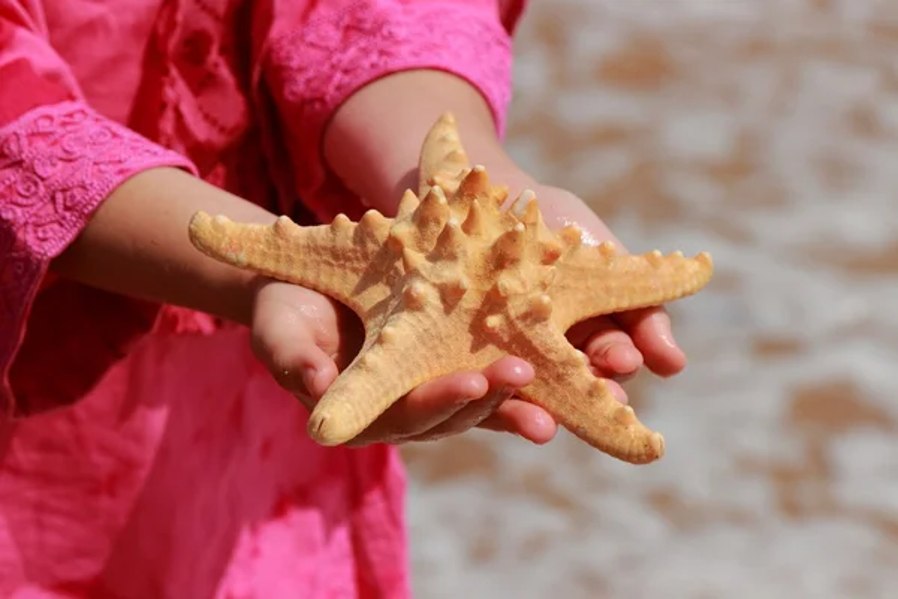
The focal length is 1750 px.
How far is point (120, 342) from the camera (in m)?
0.758
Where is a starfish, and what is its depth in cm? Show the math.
Position in the image: (463, 294)
Edge pixels: (189, 231), (696, 289)
Size in the image = √((696 - 189)² + (289 - 231)²) = 510 px
True size ≈ 19.5 cm
Distance from the camera = focal length · true size / size in the image = 1750 · 19.5 / 510 = 66.9 cm
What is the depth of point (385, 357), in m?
0.627
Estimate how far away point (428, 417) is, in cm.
63.0
